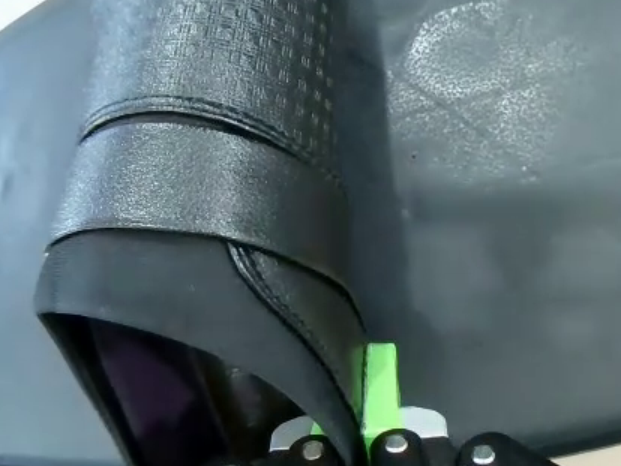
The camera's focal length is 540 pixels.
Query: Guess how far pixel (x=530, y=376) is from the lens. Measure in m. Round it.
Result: approx. 0.19 m
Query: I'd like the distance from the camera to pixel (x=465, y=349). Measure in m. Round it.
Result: approx. 0.20 m
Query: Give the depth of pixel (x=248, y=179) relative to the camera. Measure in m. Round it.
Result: approx. 0.11 m
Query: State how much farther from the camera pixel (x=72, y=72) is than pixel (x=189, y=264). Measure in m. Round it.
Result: approx. 0.14 m
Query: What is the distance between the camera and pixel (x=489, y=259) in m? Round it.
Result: approx. 0.19 m
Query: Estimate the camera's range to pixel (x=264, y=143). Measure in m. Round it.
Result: approx. 0.11 m
